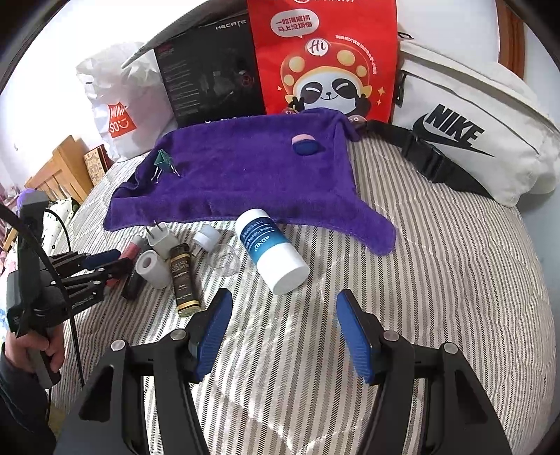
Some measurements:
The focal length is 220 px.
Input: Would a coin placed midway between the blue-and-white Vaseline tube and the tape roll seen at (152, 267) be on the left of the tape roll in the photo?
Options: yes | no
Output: no
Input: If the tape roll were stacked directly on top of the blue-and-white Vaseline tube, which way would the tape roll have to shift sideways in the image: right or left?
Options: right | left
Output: right
